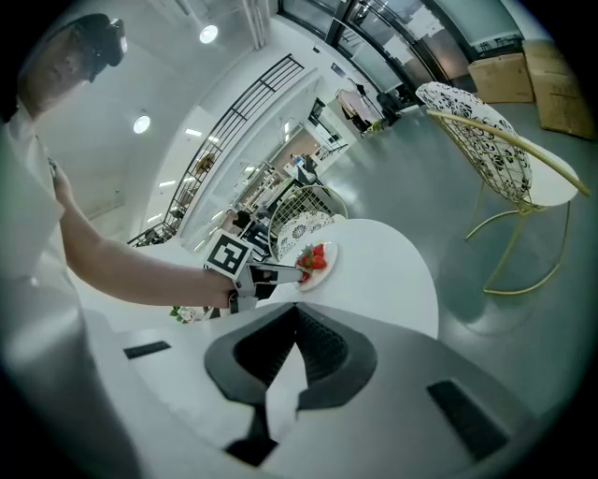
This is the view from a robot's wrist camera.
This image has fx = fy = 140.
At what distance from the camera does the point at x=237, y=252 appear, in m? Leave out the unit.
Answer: 0.21
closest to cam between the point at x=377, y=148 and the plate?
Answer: plate
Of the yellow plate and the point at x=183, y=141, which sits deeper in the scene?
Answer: No yellow plate in this image
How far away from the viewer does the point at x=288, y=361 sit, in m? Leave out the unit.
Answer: 0.20
